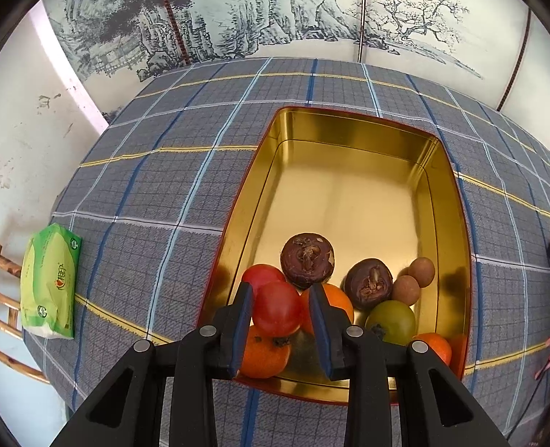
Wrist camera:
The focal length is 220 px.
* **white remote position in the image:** not visible
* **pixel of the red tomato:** [261, 275]
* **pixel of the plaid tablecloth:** [163, 189]
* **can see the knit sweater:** 0
